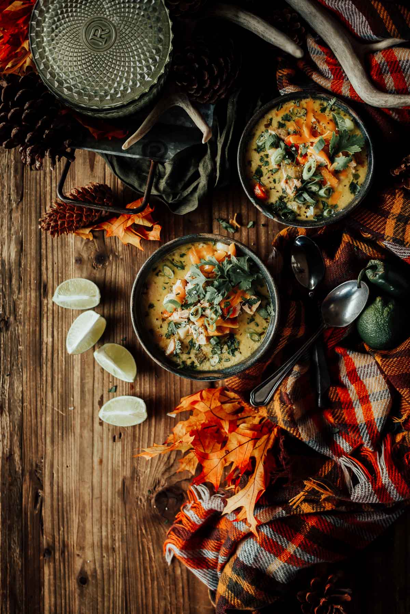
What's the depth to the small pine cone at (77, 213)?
About 806 mm
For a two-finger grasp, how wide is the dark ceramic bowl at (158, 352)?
About 157 mm
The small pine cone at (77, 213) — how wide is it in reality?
About 40 mm
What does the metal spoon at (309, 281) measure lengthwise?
About 189 mm
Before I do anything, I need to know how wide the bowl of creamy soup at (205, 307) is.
About 157 mm
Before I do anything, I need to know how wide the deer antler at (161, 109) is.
About 63 mm
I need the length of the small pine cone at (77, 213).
About 88 mm
